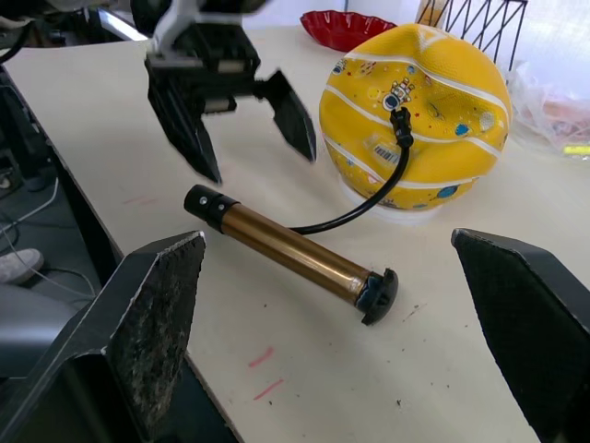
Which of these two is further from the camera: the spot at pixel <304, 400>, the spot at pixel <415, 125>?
spot at pixel <415, 125>
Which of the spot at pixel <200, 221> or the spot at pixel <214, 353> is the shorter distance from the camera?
spot at pixel <214, 353>
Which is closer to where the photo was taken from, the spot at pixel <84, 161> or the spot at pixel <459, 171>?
spot at pixel <459, 171>
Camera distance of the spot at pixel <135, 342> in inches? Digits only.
2.5
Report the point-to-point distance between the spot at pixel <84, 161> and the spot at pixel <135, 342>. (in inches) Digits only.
16.3
